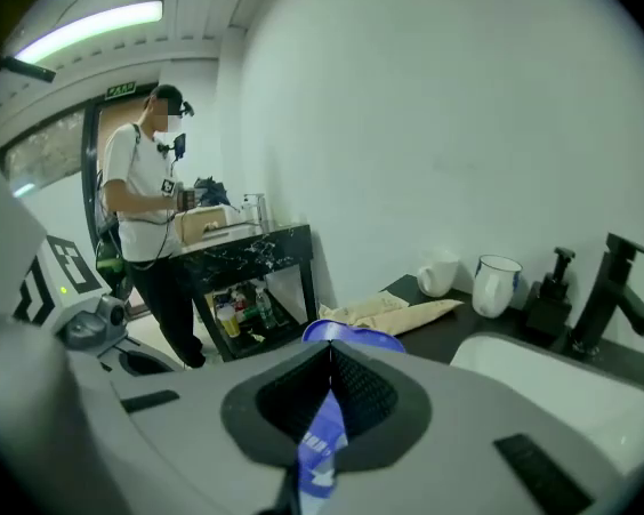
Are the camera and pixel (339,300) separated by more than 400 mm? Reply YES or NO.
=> YES
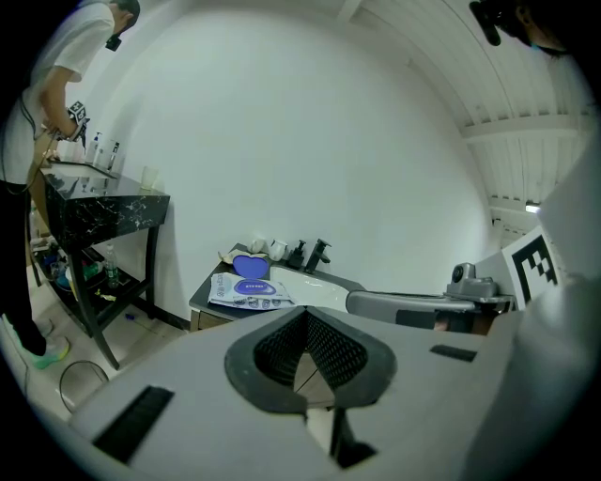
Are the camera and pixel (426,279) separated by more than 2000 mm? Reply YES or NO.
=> NO
